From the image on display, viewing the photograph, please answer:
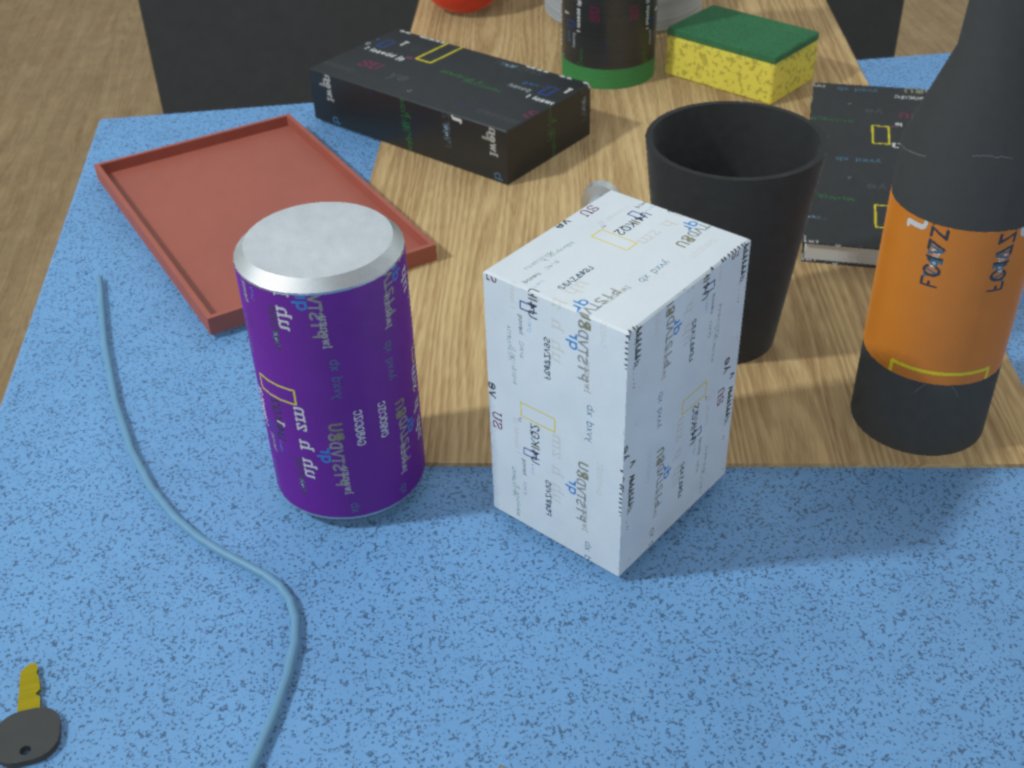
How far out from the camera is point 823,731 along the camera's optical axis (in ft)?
1.368

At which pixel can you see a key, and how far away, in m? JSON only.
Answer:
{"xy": [29, 725], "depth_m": 0.424}

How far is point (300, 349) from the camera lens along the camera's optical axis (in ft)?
1.467

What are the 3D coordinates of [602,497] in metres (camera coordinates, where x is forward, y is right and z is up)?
(0.456, 0.035, -0.044)

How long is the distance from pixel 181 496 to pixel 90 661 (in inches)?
3.67

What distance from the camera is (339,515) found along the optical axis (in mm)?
499

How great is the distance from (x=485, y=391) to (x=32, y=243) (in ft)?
6.773

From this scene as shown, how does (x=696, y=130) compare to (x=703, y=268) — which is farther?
(x=696, y=130)

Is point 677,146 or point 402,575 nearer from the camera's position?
point 402,575

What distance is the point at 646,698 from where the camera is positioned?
43.0cm

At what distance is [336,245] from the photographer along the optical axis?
1.476ft

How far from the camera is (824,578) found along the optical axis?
0.475 metres

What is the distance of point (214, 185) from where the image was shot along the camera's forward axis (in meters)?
0.747

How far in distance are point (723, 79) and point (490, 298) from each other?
0.469m

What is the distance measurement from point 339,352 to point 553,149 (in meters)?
0.361

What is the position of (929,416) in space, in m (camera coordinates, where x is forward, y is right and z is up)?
(0.516, 0.183, -0.014)

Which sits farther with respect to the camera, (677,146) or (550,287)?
(677,146)

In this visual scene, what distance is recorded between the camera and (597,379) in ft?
1.391

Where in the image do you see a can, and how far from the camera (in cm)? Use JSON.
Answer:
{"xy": [334, 356], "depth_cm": 44.9}
